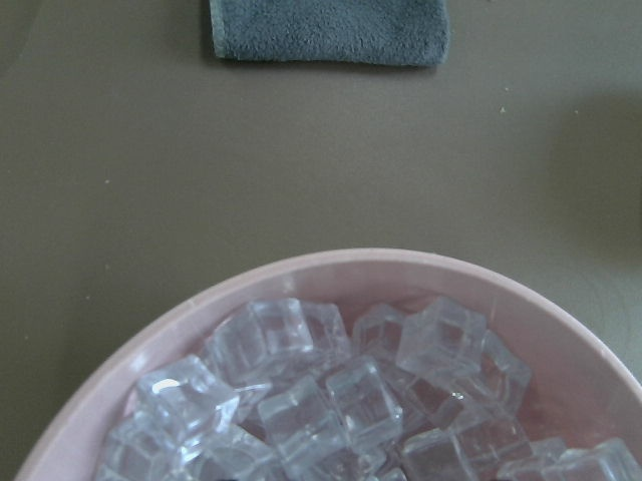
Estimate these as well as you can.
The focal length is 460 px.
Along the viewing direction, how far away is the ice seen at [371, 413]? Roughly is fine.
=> The camera is 17 cm from the ice seen at [371, 413].
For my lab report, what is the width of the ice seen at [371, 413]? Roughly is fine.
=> Approximately 2 cm.
